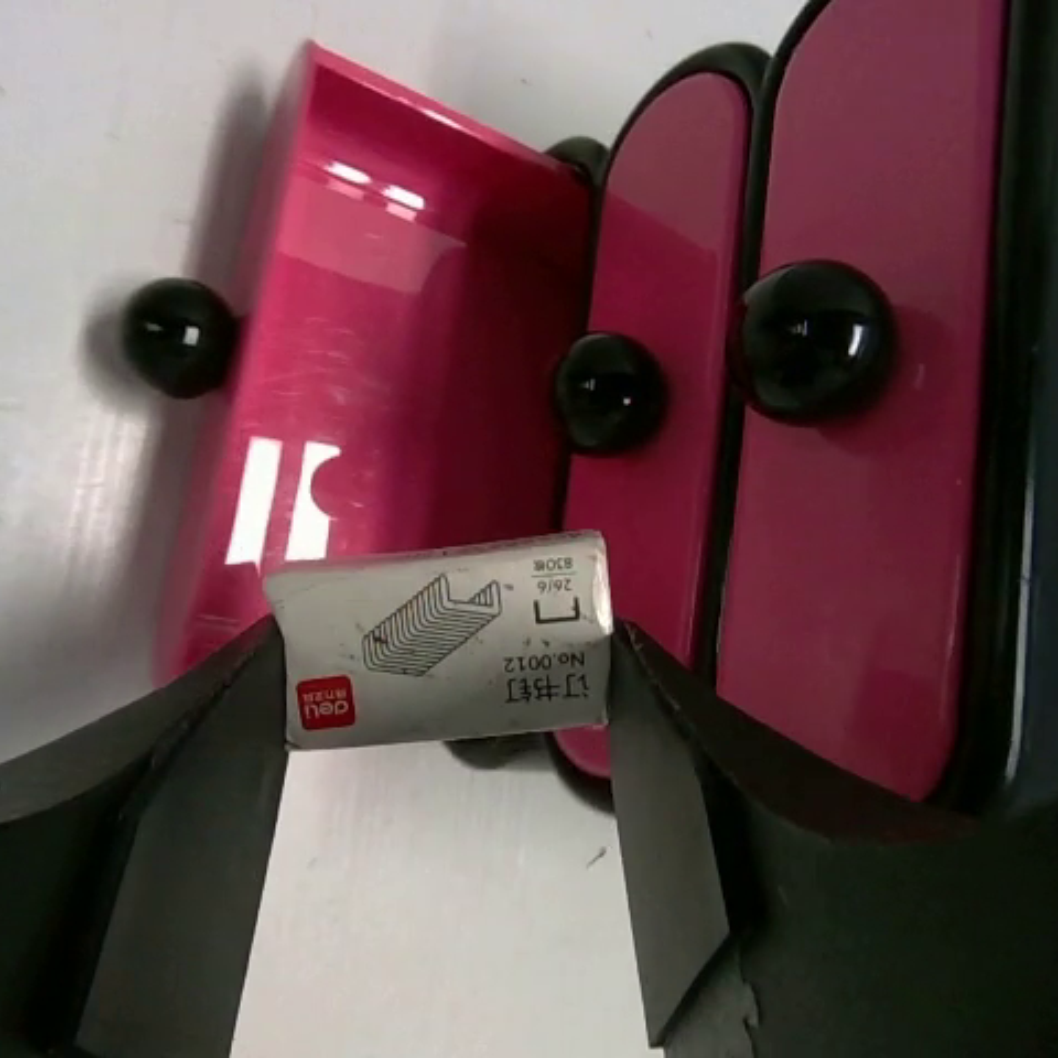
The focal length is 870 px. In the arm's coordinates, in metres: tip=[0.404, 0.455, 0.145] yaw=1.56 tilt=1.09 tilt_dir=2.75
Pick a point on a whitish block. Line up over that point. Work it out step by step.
Whitish block: at (424, 629)
Going straight down, the gripper lands at: (451, 638)
Error right in the picture: about -0.012 m
Error up in the picture: about 0.001 m
Picture right, in the arm's axes = (cos(yaw), sin(yaw)) = (cos(1.56), sin(1.56)) = (0.011, 1.000)
Picture up, in the arm's axes = (-sin(yaw), cos(yaw)) = (-1.000, 0.011)
Move = error right * picture right + error up * picture up = -0.012 * (0.011, 1.000) + 0.001 * (-1.000, 0.011) = (-0.001, -0.012) m
Target = tip + move = (0.404, 0.455) + (-0.001, -0.012) = (0.403, 0.443) m
Distance to move = sqrt((-0.001)^2 + (-0.012)^2) = 0.012 m
Lined up before moving (within 0.02 m)? 0.012 < 0.02, so yes
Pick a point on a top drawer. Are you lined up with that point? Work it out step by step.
Top drawer: at (884, 397)
Going straight down, the gripper lands at: (451, 638)
Error right in the picture: about 0.060 m
Error up in the picture: about 0.042 m
Picture right, in the arm's axes = (cos(yaw), sin(yaw)) = (cos(1.56), sin(1.56)) = (0.011, 1.000)
Picture up, in the arm's axes = (-sin(yaw), cos(yaw)) = (-1.000, 0.011)
Move = error right * picture right + error up * picture up = 0.060 * (0.011, 1.000) + 0.042 * (-1.000, 0.011) = (-0.041, 0.060) m
Target = tip + move = (0.404, 0.455) + (-0.041, 0.060) = (0.363, 0.515) m
Distance to move = sqrt((-0.041)^2 + 0.060^2) = 0.073 m
Lined up (within 0.02 m)? 0.073 >= 0.02, so no
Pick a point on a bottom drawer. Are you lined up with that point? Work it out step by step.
Bottom drawer: at (380, 375)
Going straight down, the gripper lands at: (451, 638)
Error right in the picture: about 0.043 m (measured parallel to the ground, though from here the point appears left of the landing spot)
Error up in the picture: about 0.077 m
Picture right, in the arm's axes = (cos(yaw), sin(yaw)) = (cos(1.56), sin(1.56)) = (0.011, 1.000)
Picture up, in the arm's axes = (-sin(yaw), cos(yaw)) = (-1.000, 0.011)
Move = error right * picture right + error up * picture up = 0.043 * (0.011, 1.000) + 0.077 * (-1.000, 0.011) = (-0.077, 0.044) m
Target = tip + move = (0.404, 0.455) + (-0.077, 0.044) = (0.327, 0.499) m
Distance to move = sqrt((-0.077)^2 + 0.044^2) = 0.089 m
Lined up (within 0.02 m)? 0.089 >= 0.02, so no
